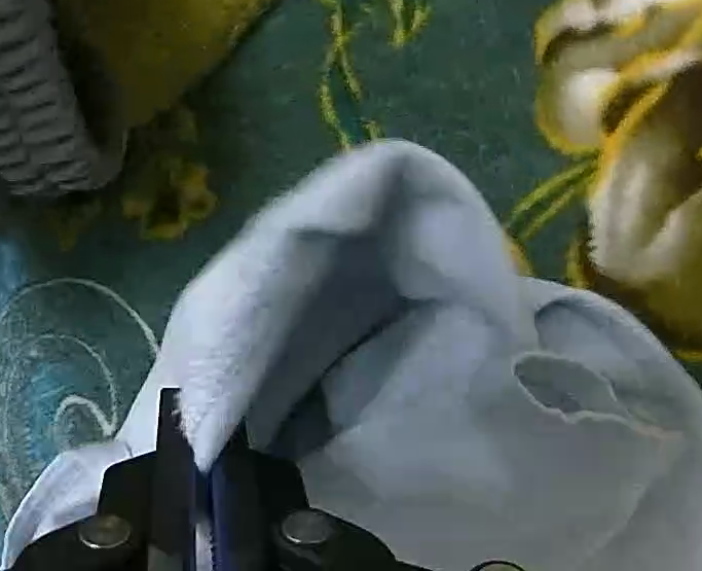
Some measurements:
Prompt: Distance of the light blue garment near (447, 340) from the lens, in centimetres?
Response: 13.6 centimetres.

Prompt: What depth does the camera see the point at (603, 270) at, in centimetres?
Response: 15.1 centimetres.

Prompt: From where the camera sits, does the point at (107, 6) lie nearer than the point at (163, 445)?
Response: No.

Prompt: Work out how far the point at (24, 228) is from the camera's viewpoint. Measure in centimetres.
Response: 26.2 centimetres.

